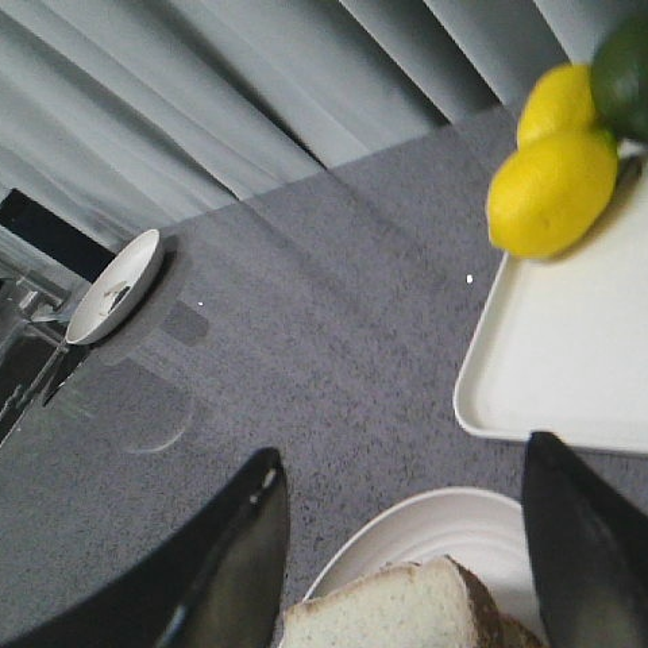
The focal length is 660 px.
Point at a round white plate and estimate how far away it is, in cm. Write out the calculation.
Pixel: (138, 263)
Endpoints: (73, 343), (160, 238)
Span in the image = sqrt((160 - 73)^2 + (343 - 238)^2) = 136 px
Actual span ≈ 20.7 cm
Distance = focal length * actual span / span in the image = 660 * 20.7 / 136 = 100.5 cm
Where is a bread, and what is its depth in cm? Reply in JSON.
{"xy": [432, 604], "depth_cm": 26.4}
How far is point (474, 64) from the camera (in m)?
0.58
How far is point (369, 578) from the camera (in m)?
0.30
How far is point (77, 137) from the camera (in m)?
1.01
